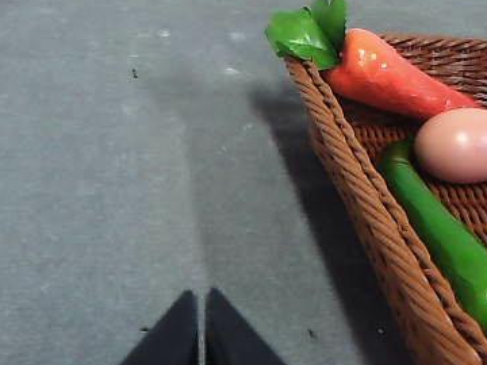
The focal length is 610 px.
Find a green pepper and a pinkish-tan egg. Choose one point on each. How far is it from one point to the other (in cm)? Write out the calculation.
Green pepper: at (456, 248), depth ≈ 27.0 cm
Pinkish-tan egg: at (464, 146), depth ≈ 34.6 cm
Difference across the image ≈ 5.8 cm
Depth difference = 34.6 − 27.0 = 7.6 cm
Distance = √(difference across the image² + depth difference²) = √(5.8² + 7.6²) = 9.6 cm
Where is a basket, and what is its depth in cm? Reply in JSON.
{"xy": [395, 279], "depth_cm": 23.0}
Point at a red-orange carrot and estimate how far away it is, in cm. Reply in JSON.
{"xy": [395, 77], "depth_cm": 37.4}
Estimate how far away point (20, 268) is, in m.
0.296
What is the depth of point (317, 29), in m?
0.377
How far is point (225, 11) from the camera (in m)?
0.616
